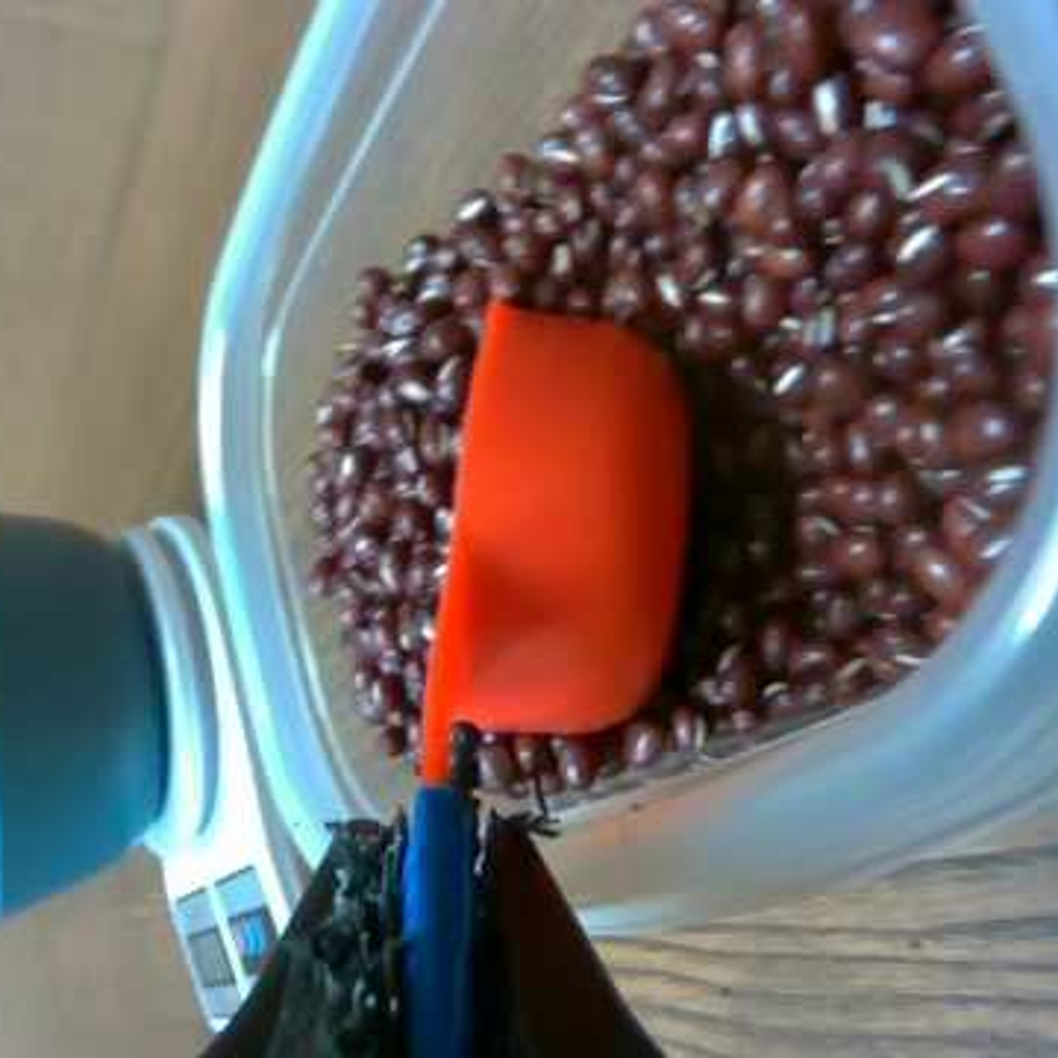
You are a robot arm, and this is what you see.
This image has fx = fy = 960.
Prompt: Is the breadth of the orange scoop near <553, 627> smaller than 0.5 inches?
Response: No.

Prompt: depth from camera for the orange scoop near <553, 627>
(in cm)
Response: Its depth is about 11.8 centimeters.

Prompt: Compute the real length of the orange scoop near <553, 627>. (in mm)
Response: Maybe 55 millimeters.

